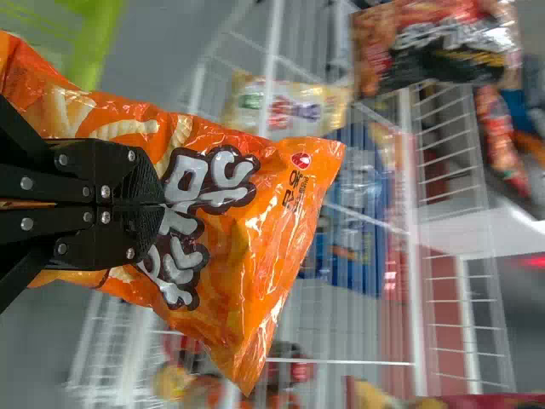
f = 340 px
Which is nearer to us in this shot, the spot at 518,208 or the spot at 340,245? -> It's the spot at 340,245.
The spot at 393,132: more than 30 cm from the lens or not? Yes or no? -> yes
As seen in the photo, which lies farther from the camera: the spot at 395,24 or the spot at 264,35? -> The spot at 264,35 is the farther one.
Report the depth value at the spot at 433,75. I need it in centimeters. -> Roughly 43.0 cm.
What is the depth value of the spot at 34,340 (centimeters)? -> Maybe 93.0 cm.
